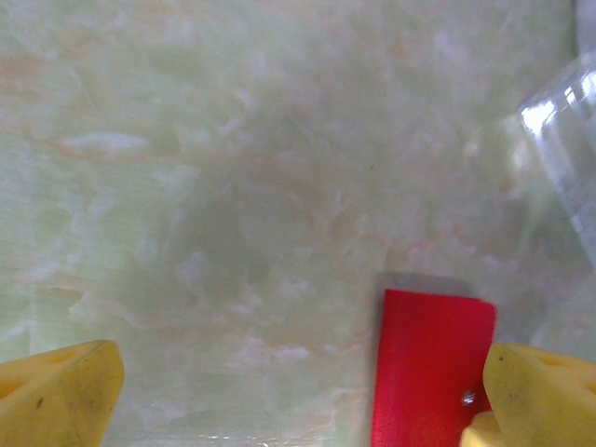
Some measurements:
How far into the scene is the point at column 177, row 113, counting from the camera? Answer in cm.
16.3
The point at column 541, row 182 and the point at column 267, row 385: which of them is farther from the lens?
point at column 541, row 182
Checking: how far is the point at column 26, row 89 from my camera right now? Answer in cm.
13.9
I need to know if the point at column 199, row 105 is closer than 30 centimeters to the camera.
yes
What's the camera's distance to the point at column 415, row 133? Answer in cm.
22.5
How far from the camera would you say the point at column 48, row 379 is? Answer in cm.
7.0
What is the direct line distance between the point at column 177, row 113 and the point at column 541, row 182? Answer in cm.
26.6
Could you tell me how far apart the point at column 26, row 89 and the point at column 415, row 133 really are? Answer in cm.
19.7
